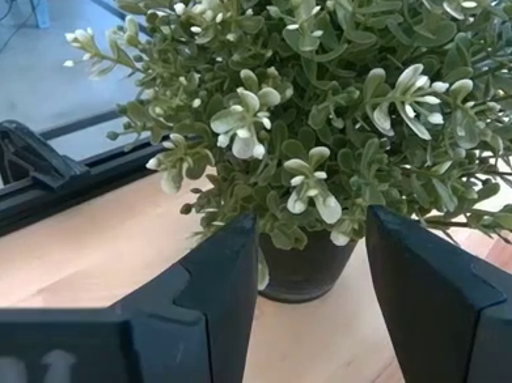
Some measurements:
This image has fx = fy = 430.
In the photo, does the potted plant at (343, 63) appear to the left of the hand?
no
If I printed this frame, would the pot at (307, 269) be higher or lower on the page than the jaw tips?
lower
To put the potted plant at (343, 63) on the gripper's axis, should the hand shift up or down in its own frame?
up
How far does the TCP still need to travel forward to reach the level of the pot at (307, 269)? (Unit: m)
0.089
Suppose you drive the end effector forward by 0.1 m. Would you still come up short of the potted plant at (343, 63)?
no
